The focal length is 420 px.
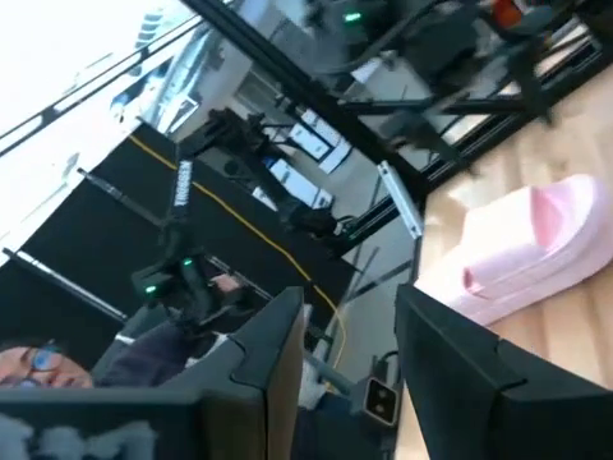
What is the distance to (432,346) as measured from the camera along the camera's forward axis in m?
0.079

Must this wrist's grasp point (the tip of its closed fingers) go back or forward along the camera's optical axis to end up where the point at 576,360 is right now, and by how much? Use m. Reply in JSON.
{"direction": "forward", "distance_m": 0.230}

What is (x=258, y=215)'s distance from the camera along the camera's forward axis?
2721mm

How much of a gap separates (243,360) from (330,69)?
0.377m

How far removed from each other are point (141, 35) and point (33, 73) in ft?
3.867

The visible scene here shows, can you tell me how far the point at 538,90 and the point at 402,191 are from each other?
14.26 inches

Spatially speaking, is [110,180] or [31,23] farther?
[31,23]

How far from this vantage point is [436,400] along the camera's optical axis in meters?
0.078

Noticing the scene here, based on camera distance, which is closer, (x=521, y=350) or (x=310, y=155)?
(x=521, y=350)

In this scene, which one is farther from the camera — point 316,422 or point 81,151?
point 81,151

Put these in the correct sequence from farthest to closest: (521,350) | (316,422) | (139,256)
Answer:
(139,256) → (316,422) → (521,350)

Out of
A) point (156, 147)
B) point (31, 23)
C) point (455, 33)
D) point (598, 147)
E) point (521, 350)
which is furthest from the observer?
point (31, 23)

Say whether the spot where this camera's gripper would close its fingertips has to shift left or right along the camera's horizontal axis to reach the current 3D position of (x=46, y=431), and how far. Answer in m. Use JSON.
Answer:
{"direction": "left", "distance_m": 0.034}

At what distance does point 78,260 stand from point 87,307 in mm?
249

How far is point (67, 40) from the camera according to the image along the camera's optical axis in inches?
124.51

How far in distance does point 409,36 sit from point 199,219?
227.0 cm

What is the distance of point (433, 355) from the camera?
7.8 centimetres

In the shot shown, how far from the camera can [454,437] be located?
7.1 centimetres

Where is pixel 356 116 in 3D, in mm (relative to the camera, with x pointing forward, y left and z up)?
(705, -86, 193)

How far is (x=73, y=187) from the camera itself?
2.214 m

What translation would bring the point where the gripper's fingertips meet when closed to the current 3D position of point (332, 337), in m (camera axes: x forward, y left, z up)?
(2.470, -0.153, -0.658)

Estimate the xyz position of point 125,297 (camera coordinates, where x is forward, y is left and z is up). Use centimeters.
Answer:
(214.9, 94.5, -35.1)

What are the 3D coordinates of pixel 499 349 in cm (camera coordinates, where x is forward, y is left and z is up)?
(6.8, -3.2, -2.0)

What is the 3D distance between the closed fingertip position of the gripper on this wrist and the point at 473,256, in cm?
32.0

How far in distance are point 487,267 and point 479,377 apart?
351mm

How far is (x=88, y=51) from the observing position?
3388mm

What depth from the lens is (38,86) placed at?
3.006m
